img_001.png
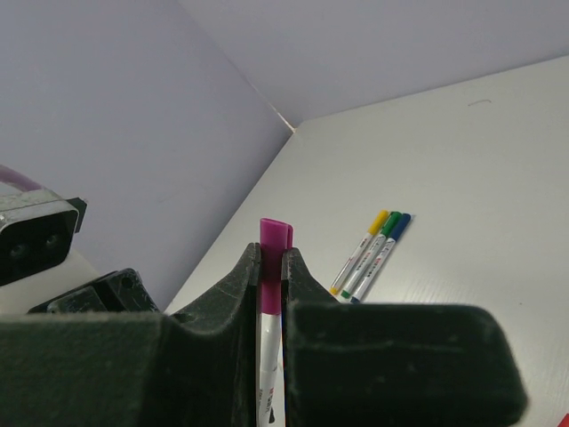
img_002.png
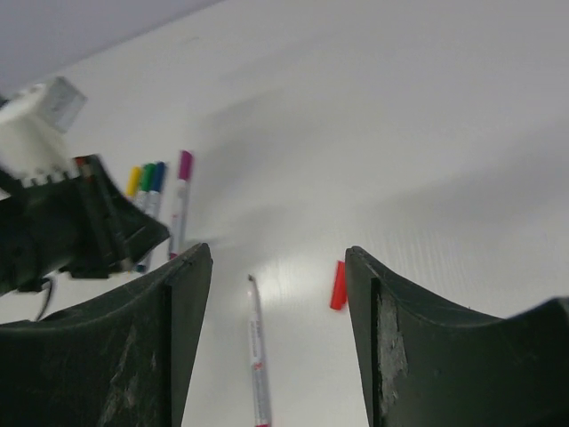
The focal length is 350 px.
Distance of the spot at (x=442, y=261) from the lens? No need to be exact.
290 millimetres

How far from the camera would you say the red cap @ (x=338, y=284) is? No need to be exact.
303 millimetres

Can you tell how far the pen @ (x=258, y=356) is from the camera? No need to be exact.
310 millimetres

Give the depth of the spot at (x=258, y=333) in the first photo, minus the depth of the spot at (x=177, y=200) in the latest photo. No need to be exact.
-289 millimetres

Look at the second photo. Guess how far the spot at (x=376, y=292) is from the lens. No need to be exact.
97 millimetres

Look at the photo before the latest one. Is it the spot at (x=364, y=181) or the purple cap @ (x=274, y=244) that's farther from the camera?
the spot at (x=364, y=181)

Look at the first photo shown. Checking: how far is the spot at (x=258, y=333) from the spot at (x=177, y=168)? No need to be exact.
749 millimetres

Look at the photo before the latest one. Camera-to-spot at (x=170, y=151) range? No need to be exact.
803 millimetres

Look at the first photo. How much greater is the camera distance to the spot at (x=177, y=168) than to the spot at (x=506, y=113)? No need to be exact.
334 millimetres

